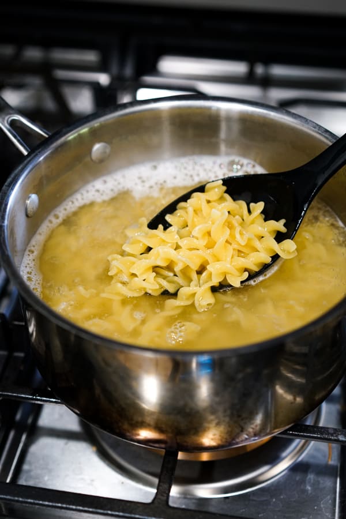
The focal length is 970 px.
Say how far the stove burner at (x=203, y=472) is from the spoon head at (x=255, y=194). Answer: approx. 17.7 cm
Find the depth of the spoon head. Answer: approx. 60.8 cm
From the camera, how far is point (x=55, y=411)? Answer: approx. 57.3 cm
